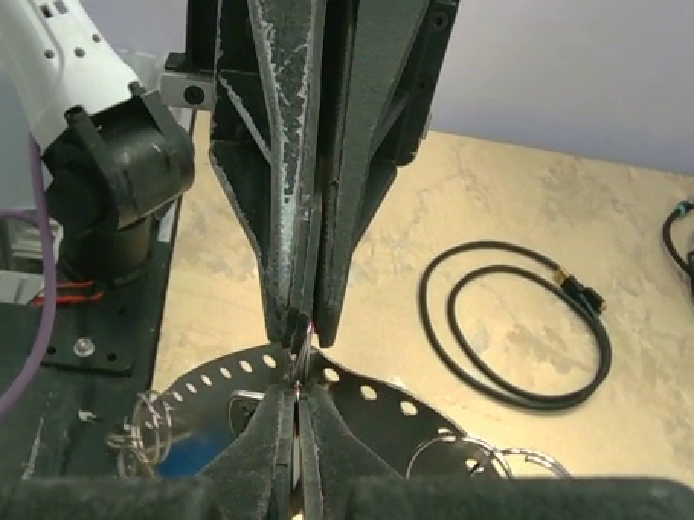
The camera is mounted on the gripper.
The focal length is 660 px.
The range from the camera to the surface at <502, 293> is 60.4 cm.
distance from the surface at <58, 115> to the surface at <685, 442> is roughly 52.5 cm
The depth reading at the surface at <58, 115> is 38.7 cm.
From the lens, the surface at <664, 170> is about 85.4 cm away.
